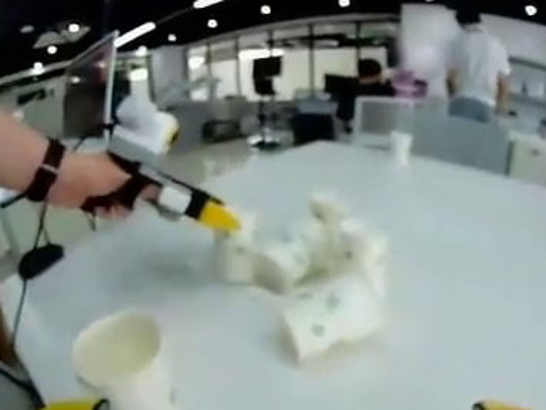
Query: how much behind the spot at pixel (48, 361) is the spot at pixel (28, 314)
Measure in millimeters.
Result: 80
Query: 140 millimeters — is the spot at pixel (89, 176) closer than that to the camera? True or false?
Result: false
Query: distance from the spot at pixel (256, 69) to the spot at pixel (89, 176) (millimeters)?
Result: 4772
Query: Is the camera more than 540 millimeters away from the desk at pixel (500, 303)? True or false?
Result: false
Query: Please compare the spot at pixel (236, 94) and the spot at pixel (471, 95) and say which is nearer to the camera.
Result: spot at pixel (471, 95)
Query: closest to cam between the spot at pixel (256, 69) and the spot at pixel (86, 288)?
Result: spot at pixel (86, 288)
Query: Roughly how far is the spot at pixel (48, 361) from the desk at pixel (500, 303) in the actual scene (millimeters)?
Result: 546
